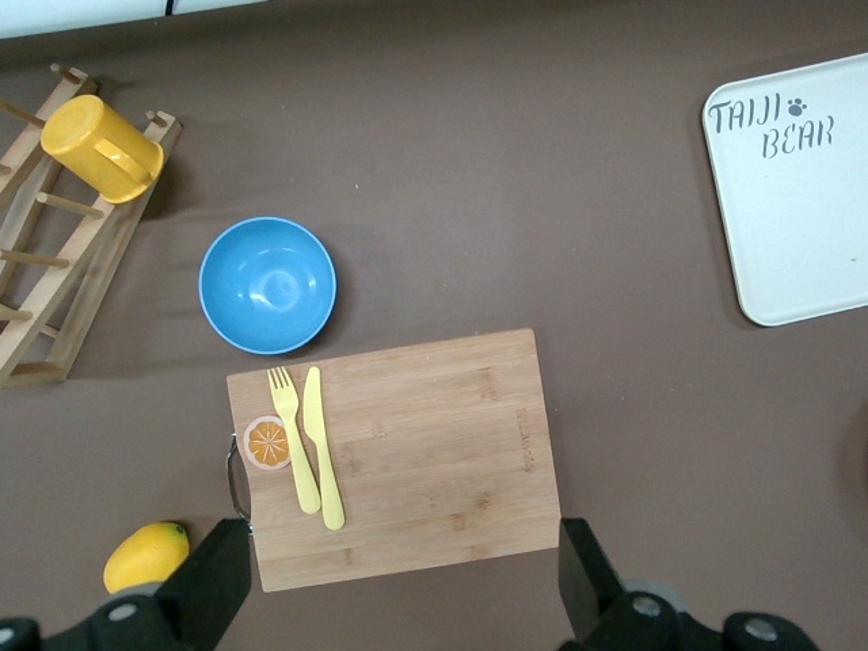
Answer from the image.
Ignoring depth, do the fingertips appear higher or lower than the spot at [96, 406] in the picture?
lower
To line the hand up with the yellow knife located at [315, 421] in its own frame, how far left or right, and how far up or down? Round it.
left 12 centimetres, then down 7 centimetres
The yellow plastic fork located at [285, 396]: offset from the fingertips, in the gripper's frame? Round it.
left 15 centimetres, then down 4 centimetres, then forward 38 centimetres
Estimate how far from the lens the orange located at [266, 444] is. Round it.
55 centimetres
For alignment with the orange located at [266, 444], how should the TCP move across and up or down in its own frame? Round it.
left 17 centimetres, then down 9 centimetres
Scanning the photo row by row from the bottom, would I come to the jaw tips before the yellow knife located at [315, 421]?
yes
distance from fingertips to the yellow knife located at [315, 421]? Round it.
41 centimetres
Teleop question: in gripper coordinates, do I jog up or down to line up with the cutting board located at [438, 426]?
down
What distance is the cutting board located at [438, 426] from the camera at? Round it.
56 centimetres
